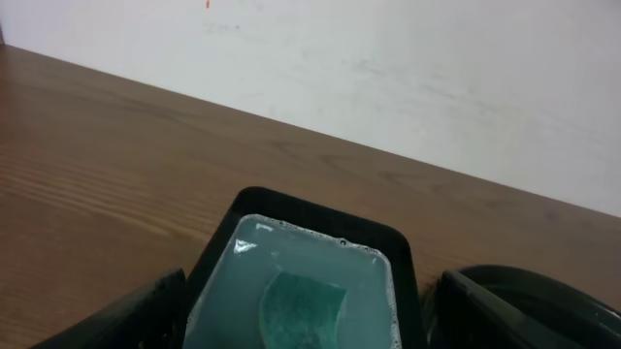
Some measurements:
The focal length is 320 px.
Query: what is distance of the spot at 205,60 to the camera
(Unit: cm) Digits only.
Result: 57.3
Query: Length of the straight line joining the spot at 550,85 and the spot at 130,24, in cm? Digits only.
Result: 75.8
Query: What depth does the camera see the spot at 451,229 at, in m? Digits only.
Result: 0.466
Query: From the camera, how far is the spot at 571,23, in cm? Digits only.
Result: 51.6
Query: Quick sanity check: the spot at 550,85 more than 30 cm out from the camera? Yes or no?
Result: yes
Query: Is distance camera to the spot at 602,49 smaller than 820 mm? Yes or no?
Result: yes
